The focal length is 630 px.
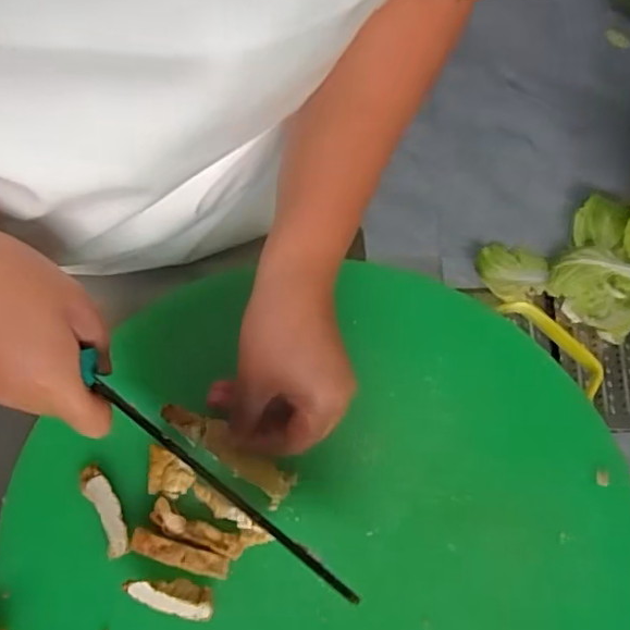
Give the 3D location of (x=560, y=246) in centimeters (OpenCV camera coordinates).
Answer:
(54.4, -13.3, 149.3)

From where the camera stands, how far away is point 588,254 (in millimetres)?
1469

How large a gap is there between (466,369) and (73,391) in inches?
10.39

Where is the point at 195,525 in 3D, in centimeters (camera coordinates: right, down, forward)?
(-7.5, 13.3, 37.1)

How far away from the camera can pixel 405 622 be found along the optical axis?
0.367 m

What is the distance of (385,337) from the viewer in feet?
1.452

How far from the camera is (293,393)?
355mm

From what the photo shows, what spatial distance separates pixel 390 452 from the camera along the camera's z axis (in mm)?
416

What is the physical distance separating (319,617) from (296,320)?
18.3 centimetres

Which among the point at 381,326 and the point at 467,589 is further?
the point at 381,326

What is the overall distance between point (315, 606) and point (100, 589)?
0.438ft

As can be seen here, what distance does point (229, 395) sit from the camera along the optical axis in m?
0.385

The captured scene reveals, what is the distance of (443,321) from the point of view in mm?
450

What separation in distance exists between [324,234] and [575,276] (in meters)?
1.210

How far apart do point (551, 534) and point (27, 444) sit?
346 millimetres

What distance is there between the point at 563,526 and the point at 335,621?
160 millimetres

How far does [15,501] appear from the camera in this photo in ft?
1.234

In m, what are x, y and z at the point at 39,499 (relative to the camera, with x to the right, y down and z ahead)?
(-0.176, 0.120, 0.376)

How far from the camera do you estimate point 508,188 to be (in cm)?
156.5
